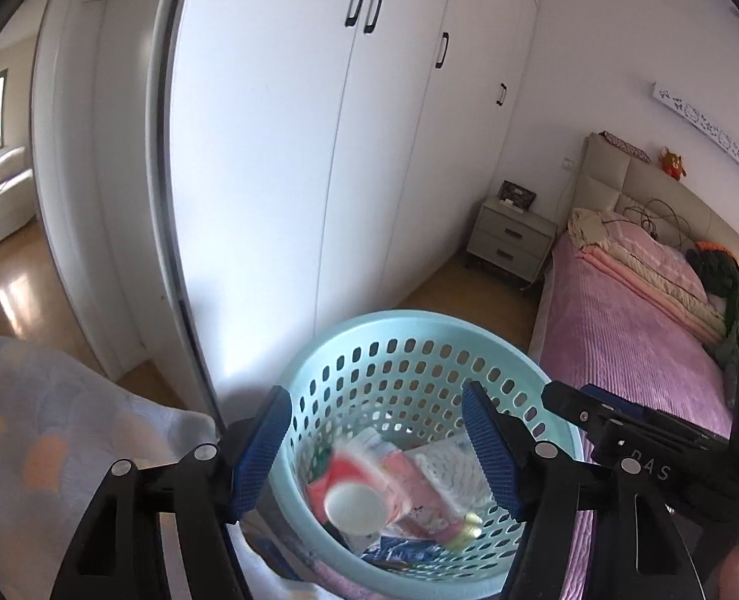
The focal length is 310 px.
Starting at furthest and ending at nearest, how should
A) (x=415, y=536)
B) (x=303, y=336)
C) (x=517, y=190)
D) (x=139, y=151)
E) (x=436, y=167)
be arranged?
(x=517, y=190) → (x=436, y=167) → (x=303, y=336) → (x=139, y=151) → (x=415, y=536)

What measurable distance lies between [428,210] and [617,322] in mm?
815

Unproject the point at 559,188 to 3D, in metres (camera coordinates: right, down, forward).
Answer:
(1.229, -0.739, 1.681)

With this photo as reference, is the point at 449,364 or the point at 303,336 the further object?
the point at 303,336

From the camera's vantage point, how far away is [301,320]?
0.771 meters

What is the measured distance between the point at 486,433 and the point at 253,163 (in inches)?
18.29

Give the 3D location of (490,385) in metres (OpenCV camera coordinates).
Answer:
(0.129, 0.091, 0.310)

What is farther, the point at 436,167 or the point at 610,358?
the point at 436,167

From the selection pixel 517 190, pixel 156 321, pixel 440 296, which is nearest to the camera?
pixel 156 321

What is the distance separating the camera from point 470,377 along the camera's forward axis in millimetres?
325

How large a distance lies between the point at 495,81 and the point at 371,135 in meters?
1.004

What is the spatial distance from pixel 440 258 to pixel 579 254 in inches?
30.21

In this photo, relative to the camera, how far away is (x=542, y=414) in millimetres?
259

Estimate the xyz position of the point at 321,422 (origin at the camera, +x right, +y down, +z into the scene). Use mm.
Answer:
(-47, 120, 289)

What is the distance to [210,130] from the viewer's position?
32.2 centimetres

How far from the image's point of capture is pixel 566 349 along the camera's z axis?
684 mm

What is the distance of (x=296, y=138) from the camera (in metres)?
0.468

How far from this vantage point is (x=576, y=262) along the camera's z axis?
1.094 m

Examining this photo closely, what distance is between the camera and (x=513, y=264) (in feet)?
5.756

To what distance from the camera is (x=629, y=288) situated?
0.993 metres

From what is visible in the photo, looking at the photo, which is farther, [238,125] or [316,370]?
[238,125]

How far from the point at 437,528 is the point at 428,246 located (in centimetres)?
125.9

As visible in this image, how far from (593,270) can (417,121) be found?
92.0cm
